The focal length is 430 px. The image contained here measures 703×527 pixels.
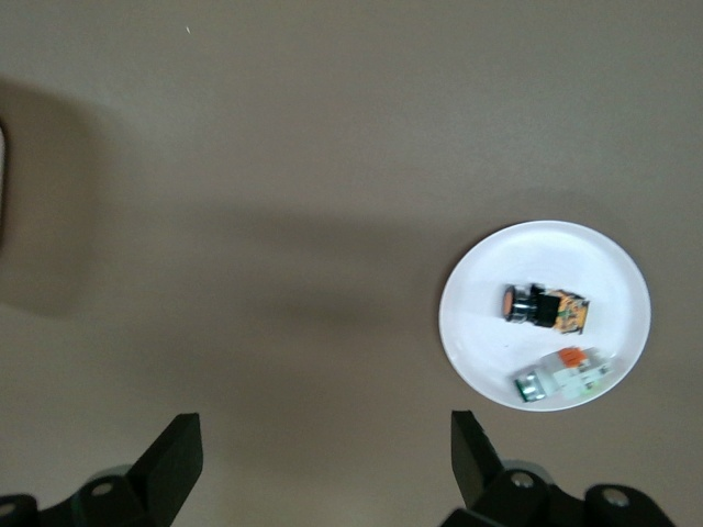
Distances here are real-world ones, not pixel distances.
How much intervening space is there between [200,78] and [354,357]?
0.33 meters

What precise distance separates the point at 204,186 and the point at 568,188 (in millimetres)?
358

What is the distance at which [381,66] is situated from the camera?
394 mm

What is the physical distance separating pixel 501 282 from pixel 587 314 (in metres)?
0.08

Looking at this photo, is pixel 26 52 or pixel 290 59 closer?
pixel 290 59

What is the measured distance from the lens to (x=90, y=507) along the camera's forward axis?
96 millimetres

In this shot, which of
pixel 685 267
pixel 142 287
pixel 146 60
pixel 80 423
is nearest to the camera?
pixel 685 267

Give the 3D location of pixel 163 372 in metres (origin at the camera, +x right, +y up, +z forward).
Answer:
(-0.225, -0.127, 0.497)

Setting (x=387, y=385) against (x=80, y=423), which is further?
(x=80, y=423)

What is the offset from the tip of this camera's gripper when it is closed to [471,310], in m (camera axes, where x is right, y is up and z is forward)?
(0.126, 0.016, 0.253)

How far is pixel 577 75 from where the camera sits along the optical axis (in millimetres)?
367

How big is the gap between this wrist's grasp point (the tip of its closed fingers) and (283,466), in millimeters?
376

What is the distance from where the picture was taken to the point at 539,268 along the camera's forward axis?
398 millimetres

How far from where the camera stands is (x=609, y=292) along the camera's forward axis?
0.39 m

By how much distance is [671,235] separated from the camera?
0.38 metres

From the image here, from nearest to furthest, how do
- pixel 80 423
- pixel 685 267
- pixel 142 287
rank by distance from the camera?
1. pixel 685 267
2. pixel 142 287
3. pixel 80 423

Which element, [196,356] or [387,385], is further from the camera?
[196,356]

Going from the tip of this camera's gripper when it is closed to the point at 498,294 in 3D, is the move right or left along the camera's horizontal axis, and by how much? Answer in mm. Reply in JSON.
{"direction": "right", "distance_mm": 150}

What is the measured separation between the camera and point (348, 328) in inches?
17.58

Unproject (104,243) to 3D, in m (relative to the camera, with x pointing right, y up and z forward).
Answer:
(-0.284, 0.025, 0.480)

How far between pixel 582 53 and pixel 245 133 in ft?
1.04

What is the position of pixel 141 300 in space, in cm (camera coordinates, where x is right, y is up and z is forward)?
(-24.4, -4.0, 48.5)

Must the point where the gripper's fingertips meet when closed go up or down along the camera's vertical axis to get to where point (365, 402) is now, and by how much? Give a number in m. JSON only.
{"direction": "down", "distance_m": 0.088}

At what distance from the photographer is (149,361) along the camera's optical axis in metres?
0.50

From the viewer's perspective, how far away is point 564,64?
367 mm

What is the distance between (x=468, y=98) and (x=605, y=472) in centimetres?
39.4

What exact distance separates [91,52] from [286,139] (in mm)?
231
